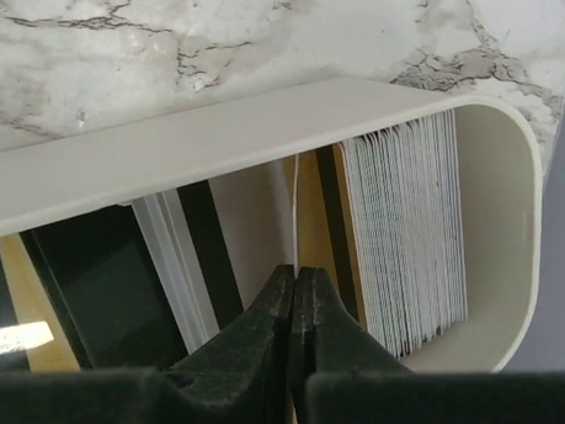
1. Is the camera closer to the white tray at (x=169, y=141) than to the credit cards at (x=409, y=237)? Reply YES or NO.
YES.
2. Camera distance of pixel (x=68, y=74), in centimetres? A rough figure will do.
18 centimetres.
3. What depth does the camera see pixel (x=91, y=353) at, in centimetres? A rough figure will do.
20 centimetres.
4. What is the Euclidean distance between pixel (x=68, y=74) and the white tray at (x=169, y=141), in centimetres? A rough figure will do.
5 centimetres.
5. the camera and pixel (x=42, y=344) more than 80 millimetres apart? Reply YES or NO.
YES.
